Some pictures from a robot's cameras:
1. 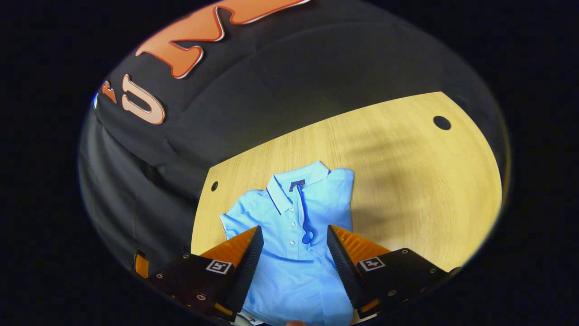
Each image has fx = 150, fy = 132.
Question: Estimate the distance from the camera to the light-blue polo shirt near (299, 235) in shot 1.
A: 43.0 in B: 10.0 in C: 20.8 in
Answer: B

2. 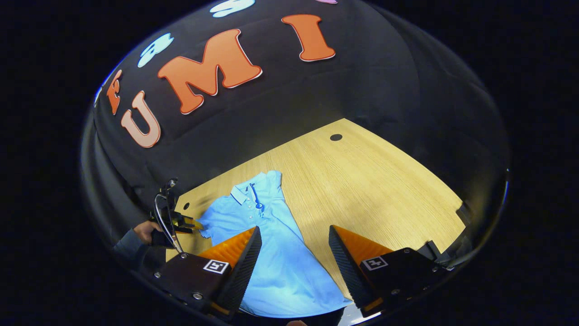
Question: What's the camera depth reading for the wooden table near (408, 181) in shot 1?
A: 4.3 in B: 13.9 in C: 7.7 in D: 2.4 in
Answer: C

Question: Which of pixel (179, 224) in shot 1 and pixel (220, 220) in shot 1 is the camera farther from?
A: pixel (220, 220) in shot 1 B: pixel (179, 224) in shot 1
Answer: B

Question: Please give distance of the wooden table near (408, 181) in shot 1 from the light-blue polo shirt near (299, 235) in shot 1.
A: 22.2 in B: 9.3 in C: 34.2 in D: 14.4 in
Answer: B

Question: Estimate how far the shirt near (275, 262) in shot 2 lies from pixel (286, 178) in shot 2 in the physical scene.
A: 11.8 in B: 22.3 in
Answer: A

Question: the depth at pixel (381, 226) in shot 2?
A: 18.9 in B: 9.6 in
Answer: B

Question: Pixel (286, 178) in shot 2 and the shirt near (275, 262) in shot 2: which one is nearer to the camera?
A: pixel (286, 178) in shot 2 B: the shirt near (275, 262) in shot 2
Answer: B

